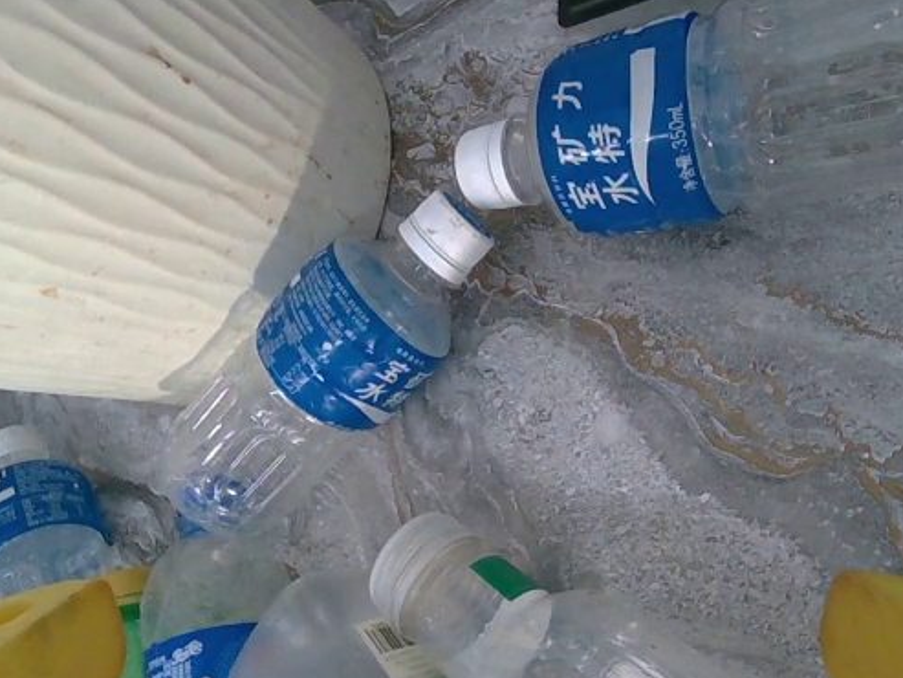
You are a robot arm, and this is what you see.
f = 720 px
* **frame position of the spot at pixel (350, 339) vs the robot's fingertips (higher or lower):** higher
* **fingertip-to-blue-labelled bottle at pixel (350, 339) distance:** 6.6 inches
